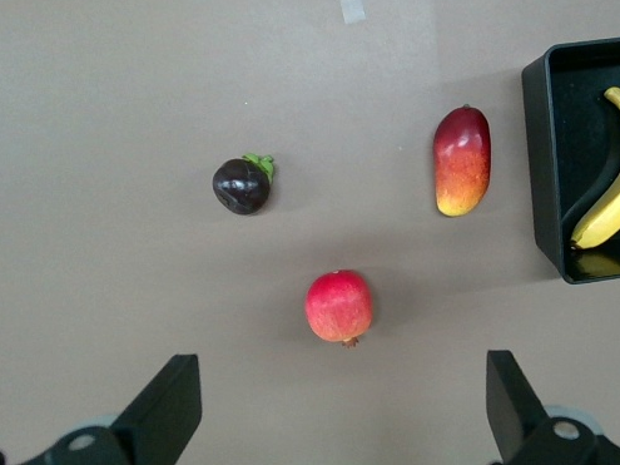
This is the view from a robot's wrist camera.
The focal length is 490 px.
Q1. What's the left-right separation from the fingertips to the round red pomegranate at (338, 306) in meters?
A1. Left: 0.032 m.

Q2. Quick check: fingertips to the round red pomegranate at (338, 306), along the approach axis, how far in meters?
A2. Approximately 0.359 m.

